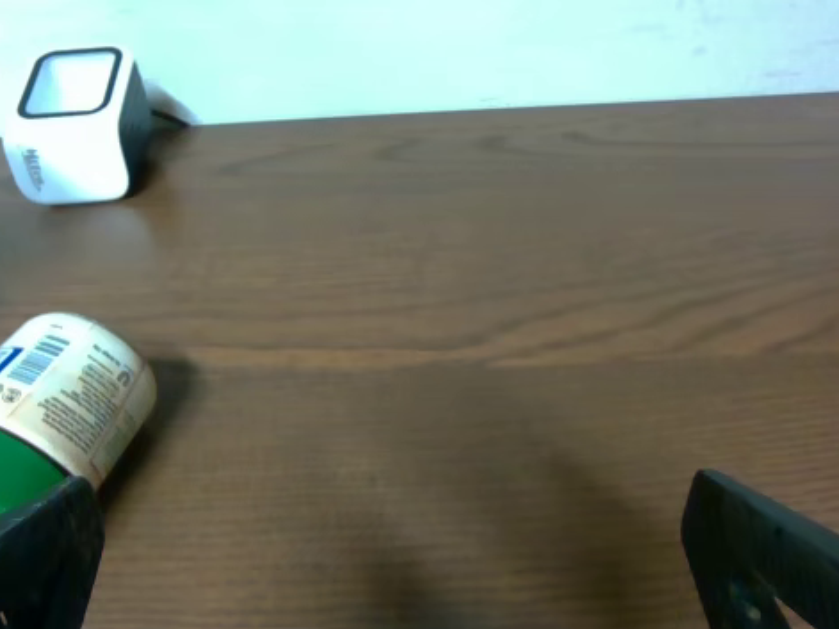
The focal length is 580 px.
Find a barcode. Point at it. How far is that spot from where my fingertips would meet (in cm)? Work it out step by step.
Where the fingertips would meet: pixel (383, 530), depth ≈ 9.5 cm
Barcode: pixel (52, 346), depth ≈ 22.4 cm
Ahead = object depth − fingertip depth = 22.4 − 9.5 = 12.9 cm
Right of the fingertips ≈ -12.9 cm
Down from the fingertips ≈ -2.4 cm
Straight-line distance = √(ahead² + right² + down²) = √(12.9² + (-12.9)² + (-2.4)²) = 18.4 cm
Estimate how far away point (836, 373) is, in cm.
27.4
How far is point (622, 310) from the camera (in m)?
0.316
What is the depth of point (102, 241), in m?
0.408
